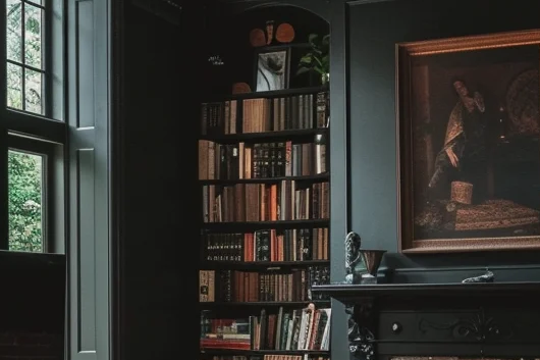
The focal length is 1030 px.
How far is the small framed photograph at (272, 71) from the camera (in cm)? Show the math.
Edges: (272, 50), (272, 92)
Actual size ≈ 27.7 cm
Size in pixels = 92 - 50 = 42 px
Depth = focal length · actual size / size in pixels = 1030 · 27.7 / 42 = 679.3 cm
